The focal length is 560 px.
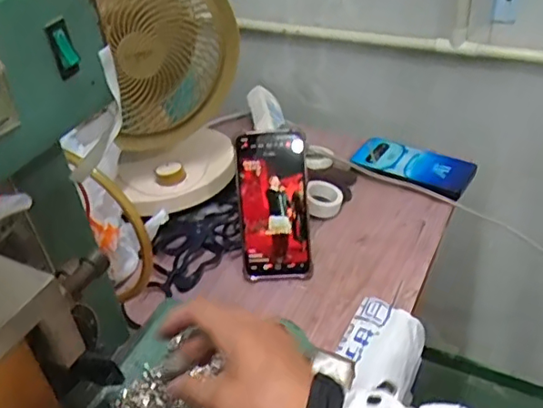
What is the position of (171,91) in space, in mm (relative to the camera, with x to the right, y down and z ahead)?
(-117, -132, 662)

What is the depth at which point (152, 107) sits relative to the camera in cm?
66.7

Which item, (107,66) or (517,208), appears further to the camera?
(517,208)

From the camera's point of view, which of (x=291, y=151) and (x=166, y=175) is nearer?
(x=291, y=151)

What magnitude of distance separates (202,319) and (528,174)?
943 millimetres

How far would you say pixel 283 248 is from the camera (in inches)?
25.22

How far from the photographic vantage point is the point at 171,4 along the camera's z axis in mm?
601

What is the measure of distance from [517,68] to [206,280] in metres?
0.597

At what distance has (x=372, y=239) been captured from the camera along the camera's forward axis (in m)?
0.687

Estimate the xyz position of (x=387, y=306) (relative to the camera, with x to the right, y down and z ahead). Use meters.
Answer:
(0.123, 0.109, 0.603)

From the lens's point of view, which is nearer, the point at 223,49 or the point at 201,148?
the point at 223,49

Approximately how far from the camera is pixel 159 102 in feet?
2.189

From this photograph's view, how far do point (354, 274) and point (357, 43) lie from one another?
54.0 centimetres

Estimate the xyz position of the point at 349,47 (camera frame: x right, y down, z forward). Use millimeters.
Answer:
(145, -289, 1047)

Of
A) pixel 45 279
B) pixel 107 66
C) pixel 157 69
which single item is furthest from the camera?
pixel 157 69

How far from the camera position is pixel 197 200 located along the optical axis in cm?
71.5

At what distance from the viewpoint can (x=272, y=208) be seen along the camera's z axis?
0.629m

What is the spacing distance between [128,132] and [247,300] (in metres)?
0.240

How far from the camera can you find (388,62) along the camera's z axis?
102.9 centimetres

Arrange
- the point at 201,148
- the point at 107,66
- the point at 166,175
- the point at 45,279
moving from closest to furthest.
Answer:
the point at 45,279 → the point at 107,66 → the point at 166,175 → the point at 201,148

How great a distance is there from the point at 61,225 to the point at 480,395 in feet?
3.892

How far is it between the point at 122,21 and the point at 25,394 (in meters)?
0.470

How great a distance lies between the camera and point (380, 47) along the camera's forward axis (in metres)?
1.004
